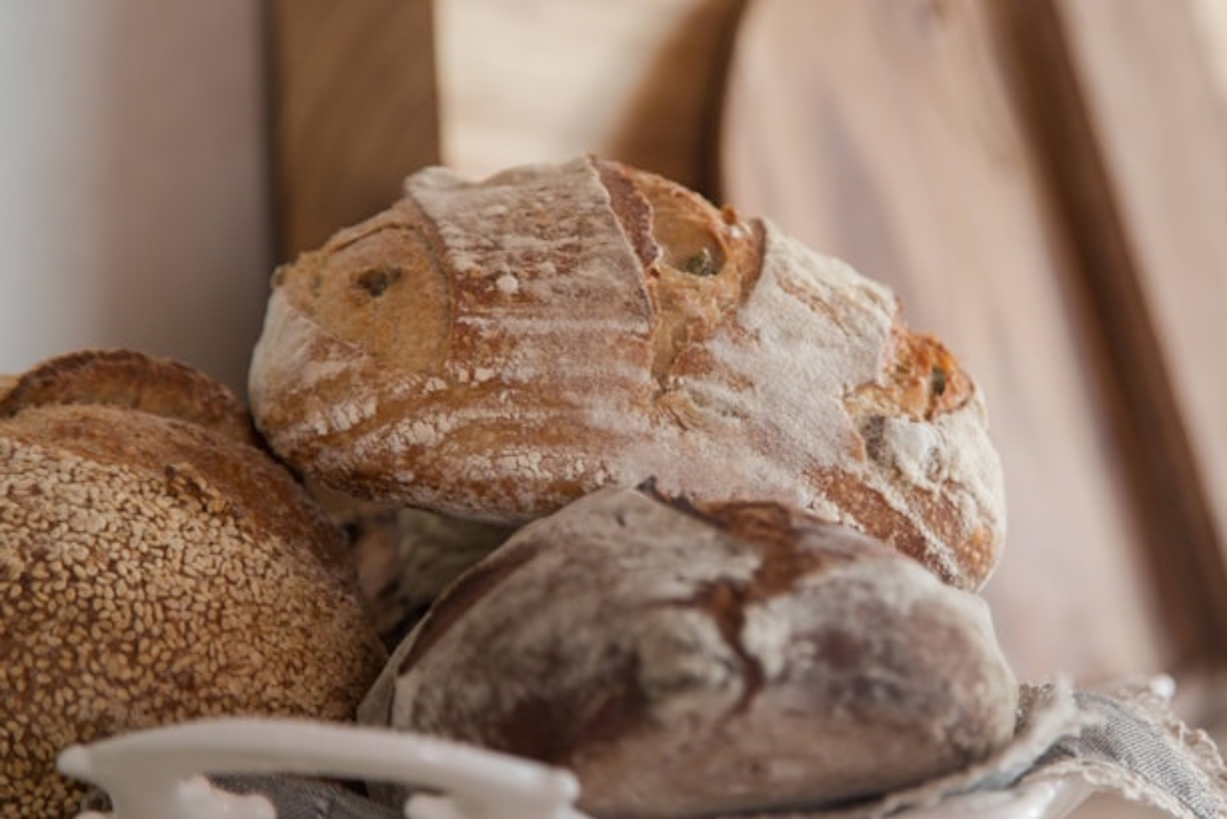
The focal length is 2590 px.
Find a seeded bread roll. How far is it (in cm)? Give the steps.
Location: (617, 365)
Edges: (269, 305), (983, 425)
Apparent size = √((983 - 269)² + (425 - 305)²) = 724 px
Real size ≈ 18.7 cm
Distance = focal length · real size / apparent size = 2590 · 18.7 / 724 = 66.9 cm
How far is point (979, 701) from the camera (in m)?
0.61
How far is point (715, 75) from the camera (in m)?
0.91
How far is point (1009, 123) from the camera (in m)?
1.01
